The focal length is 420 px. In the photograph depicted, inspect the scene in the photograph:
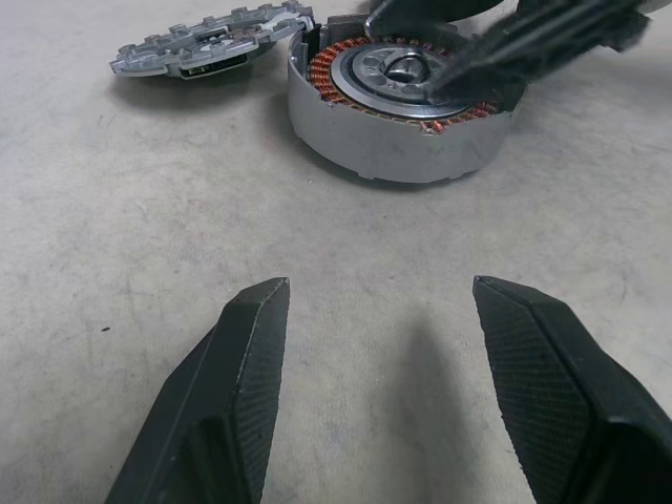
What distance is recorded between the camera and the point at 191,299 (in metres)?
0.10

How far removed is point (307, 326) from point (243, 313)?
0.074 ft

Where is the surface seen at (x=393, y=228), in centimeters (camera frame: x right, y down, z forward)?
(1.7, -0.8, 12.1)

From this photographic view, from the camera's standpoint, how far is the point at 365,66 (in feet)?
0.44

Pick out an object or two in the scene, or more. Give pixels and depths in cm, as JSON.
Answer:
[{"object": "motor housing", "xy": [398, 105], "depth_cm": 12.4}]

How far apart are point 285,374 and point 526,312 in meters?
0.05

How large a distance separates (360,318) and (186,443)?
0.05m

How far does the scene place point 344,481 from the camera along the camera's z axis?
0.247 ft

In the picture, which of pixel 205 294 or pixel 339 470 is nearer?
pixel 339 470

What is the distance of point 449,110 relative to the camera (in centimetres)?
12.3

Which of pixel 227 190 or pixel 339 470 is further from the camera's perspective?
pixel 227 190

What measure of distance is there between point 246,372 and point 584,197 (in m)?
0.13

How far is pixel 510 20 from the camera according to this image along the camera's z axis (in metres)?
0.10

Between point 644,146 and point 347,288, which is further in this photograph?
point 644,146

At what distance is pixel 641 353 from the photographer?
0.09 meters

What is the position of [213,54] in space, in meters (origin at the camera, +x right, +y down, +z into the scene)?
(-0.037, -0.063, 0.127)

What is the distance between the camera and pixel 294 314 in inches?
3.87

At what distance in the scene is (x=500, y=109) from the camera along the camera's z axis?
129 millimetres
